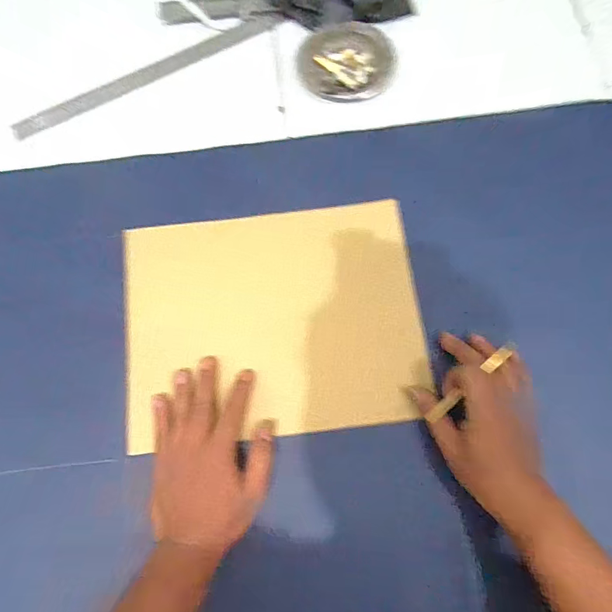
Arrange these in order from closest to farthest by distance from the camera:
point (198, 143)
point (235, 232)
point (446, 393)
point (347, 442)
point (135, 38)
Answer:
point (446, 393)
point (347, 442)
point (235, 232)
point (198, 143)
point (135, 38)

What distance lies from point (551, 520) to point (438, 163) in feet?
1.344

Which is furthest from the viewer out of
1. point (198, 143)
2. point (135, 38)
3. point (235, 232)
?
point (135, 38)

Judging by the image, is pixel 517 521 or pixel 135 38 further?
pixel 135 38

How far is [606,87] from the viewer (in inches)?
19.49

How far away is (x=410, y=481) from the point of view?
0.395 metres

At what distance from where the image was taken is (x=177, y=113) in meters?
0.509

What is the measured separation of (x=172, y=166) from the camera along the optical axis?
52.7 cm

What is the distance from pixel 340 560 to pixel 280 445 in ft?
0.404

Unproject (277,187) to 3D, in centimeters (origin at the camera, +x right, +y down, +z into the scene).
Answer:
(-3.8, -16.0, 54.8)

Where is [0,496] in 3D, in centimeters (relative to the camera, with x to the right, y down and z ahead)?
(-41.8, 26.0, 55.3)

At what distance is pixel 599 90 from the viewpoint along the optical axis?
0.495 m

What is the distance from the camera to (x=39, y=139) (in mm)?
486

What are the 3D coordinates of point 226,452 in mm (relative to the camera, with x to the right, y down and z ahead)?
(-70, 130, 357)

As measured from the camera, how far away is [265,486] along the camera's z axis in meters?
0.366

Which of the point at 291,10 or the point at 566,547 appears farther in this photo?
the point at 291,10

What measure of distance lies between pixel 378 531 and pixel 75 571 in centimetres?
48.6

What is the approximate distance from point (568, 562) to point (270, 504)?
249mm

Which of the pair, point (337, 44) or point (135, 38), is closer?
point (337, 44)

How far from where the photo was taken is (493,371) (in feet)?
1.180

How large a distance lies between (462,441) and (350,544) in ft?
0.501

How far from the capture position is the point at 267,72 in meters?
0.511

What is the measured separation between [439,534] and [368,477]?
0.260ft
